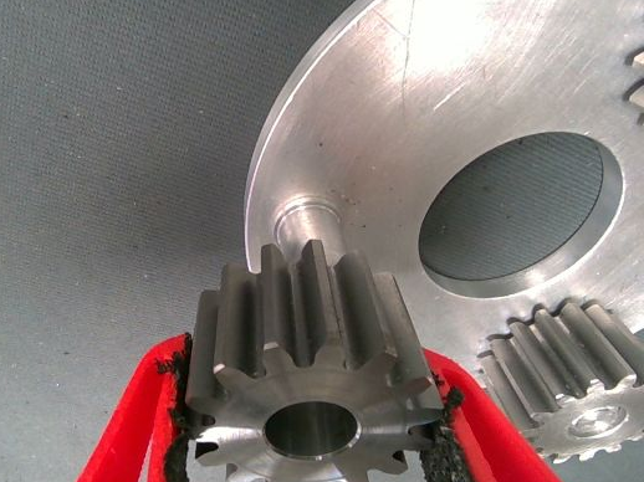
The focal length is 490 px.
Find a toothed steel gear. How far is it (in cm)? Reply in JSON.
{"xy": [565, 377], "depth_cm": 12.8}
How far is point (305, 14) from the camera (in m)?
0.10
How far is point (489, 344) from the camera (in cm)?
14.9
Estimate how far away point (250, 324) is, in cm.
7.9
